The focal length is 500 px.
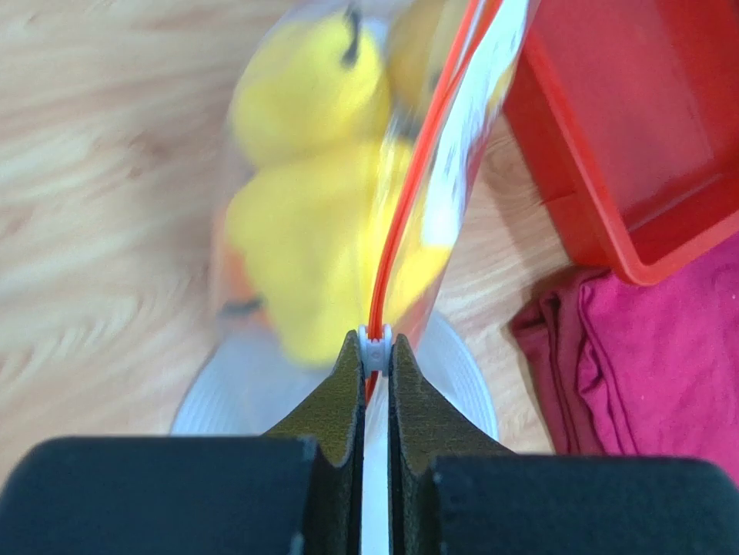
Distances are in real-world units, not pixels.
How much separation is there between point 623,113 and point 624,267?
0.539 ft

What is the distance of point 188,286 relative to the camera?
1.076 feet

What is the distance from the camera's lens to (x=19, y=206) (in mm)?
306

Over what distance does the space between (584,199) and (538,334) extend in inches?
4.17

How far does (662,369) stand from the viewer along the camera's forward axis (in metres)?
0.38

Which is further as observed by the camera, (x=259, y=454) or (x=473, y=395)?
(x=473, y=395)

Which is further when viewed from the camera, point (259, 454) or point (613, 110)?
point (613, 110)

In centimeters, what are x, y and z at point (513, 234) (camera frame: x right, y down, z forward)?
(11.2, -3.3, 38.6)

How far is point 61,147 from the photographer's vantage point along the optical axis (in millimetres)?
312

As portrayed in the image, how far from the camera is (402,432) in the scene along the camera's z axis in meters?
0.08

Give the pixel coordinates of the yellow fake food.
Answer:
(305, 220)

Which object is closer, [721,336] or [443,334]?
[443,334]

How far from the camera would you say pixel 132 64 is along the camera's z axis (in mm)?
323

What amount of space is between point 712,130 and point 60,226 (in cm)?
51.5

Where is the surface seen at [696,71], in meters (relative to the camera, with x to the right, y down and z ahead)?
(0.286, -0.180, 0.426)

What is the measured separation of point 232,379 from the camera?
32.8cm

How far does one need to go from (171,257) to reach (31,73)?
0.14m

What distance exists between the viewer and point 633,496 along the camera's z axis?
0.03 metres
